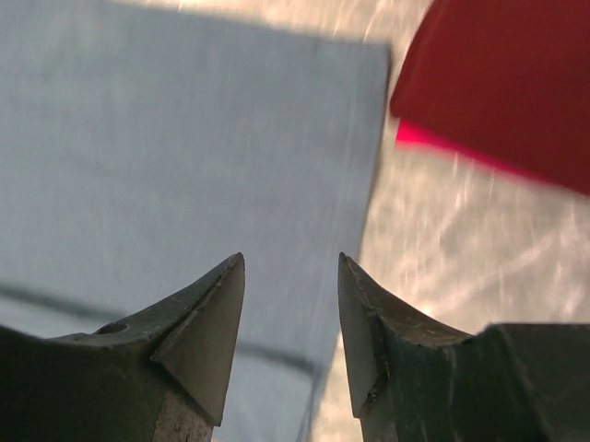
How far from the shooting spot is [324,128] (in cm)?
24.3

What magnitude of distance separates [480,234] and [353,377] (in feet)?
0.62

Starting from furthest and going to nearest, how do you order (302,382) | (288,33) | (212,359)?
(302,382), (288,33), (212,359)

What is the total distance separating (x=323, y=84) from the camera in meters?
0.23

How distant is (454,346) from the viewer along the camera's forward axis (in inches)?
1.61

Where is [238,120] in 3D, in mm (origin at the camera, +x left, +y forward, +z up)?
(44, 249, 68)

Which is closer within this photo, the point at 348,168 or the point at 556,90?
the point at 556,90

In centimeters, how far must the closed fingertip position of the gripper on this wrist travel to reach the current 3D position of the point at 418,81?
10.6

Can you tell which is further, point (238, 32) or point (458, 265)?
point (458, 265)

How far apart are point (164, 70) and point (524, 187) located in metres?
0.25

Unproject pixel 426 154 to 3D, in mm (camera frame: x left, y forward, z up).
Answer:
(-82, 239, 43)

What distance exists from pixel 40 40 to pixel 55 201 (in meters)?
0.12

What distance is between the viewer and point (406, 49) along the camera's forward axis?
22.0 centimetres

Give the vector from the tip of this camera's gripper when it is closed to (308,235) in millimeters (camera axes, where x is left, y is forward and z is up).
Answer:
(-10, 120, 7)

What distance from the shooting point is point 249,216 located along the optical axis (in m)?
0.27

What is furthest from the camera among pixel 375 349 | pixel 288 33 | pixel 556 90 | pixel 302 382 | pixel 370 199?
pixel 302 382

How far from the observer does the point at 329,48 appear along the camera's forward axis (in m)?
0.23

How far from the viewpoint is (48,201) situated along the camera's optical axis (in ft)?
0.96

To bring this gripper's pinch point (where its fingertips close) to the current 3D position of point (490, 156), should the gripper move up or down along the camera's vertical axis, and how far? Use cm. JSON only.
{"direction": "up", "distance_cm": 4.9}

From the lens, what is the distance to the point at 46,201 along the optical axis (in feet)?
0.96

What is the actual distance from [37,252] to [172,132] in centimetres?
17.3

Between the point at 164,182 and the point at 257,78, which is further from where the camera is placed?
the point at 164,182

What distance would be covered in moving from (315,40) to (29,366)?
230 mm

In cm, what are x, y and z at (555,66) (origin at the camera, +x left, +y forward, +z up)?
(-10.5, 14.8, 6.3)

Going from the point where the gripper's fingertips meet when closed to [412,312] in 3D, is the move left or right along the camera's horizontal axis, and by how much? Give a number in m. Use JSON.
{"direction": "right", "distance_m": 0.032}

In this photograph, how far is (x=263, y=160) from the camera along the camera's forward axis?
0.26 meters

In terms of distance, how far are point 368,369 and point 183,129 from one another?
0.23 metres
